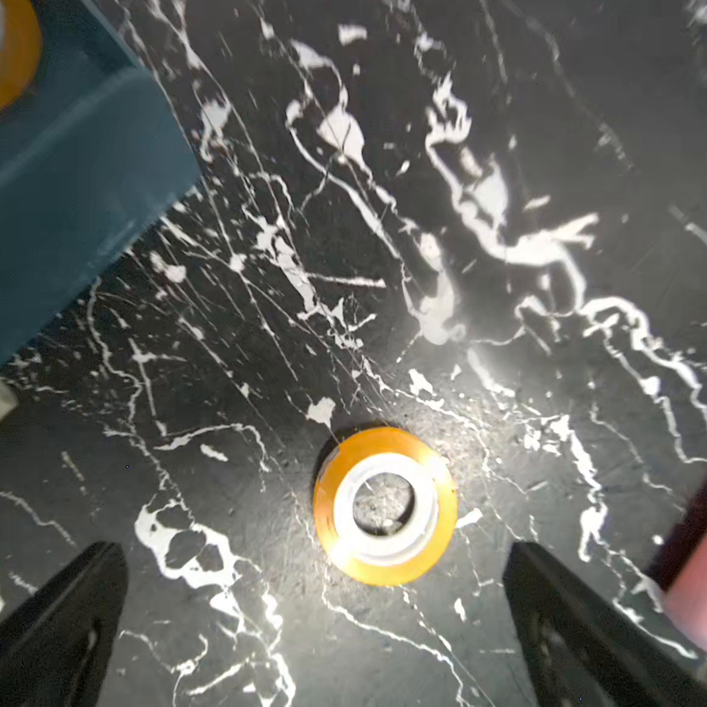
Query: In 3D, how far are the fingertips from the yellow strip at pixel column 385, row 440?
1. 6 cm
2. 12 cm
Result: 1.
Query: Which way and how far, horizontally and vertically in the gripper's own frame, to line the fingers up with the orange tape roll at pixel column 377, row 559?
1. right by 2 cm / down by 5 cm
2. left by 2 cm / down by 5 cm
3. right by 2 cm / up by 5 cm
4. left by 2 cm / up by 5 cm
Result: 1.
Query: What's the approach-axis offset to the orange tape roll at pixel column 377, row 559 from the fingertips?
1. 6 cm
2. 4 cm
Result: 2.
